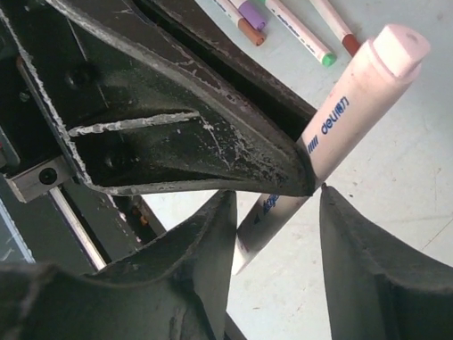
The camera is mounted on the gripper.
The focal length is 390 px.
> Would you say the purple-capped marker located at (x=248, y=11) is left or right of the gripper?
left
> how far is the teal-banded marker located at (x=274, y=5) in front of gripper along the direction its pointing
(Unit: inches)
roughly 10.1 in
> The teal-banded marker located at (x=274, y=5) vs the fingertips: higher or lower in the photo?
higher
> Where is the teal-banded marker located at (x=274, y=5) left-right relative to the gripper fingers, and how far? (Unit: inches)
0.2 in to the left
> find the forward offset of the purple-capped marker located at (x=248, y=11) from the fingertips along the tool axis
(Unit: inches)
roughly 10.2 in
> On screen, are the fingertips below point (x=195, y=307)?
no
